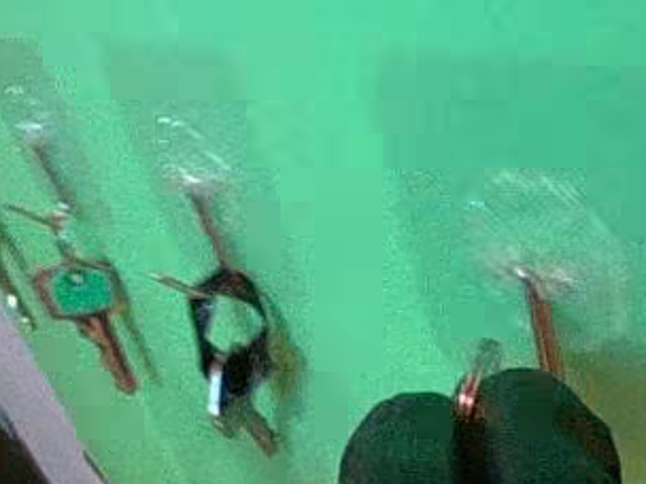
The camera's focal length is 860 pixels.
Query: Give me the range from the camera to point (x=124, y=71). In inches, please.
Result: 7.2 inches.
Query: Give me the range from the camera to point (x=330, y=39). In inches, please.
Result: 4.9 inches.
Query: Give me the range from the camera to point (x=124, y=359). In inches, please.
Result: 10.8 inches.
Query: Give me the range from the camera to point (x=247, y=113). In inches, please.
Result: 6.0 inches.
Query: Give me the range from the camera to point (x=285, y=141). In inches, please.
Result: 5.8 inches.
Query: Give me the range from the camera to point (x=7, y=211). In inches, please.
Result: 12.5 inches.
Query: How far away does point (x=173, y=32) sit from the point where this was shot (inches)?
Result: 6.3 inches.
